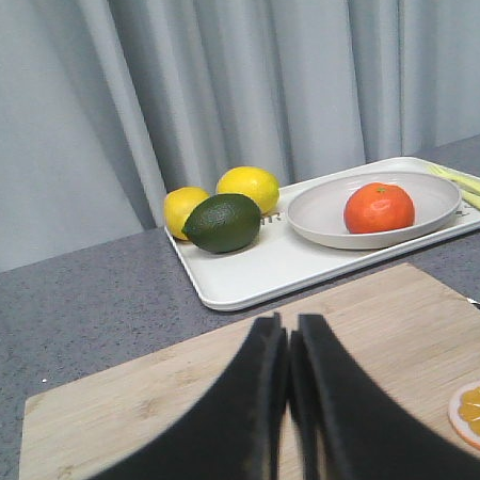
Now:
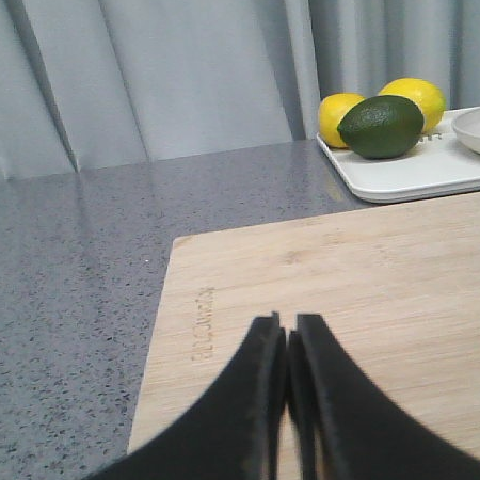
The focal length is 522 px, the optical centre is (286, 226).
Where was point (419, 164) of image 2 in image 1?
[262, 258]
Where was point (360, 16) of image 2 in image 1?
[191, 109]
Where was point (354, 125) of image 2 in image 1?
[197, 227]
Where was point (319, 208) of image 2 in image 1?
[173, 324]
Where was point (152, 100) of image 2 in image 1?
out of view
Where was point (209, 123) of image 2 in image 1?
[51, 227]
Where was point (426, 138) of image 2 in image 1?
[267, 219]
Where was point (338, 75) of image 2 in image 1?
[179, 164]
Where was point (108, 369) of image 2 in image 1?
out of view
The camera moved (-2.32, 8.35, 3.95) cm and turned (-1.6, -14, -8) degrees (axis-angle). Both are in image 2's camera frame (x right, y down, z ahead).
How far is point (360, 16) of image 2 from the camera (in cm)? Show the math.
Match in image 1: (191, 109)
Lens distortion: small
With the camera's turn undone = (191, 109) rotated by (1.6, 14, 8) degrees = (337, 92)
Shift in y = 92 − 16 = 76 px
Pixels from centre = 92 − 226 = -134 px
Depth = (focal length × move down − pixels from centre × move ahead) ÷ shift = (522 × 8.35 − (-134) × 3.95) ÷ 76 = (4358.7 − (-529.3)) ÷ 76 = 4888 ÷ 76 = 64.3 cm
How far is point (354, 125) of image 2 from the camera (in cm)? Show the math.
Match in image 1: (197, 227)
Lens distortion: small
With the camera's turn undone = (197, 227) rotated by (1.6, 14, 8) degrees = (327, 209)
Shift in y = 209 − 125 = 84 px
Pixels from centre = 209 − 226 = -17 px
Depth = (focal length × move down − pixels from centre × move ahead) ÷ shift = (522 × 8.35 − (-17) × 3.95) ÷ 84 = (4358.7 − (-67.15)) ÷ 84 = 4425.85 ÷ 84 = 52.7 cm
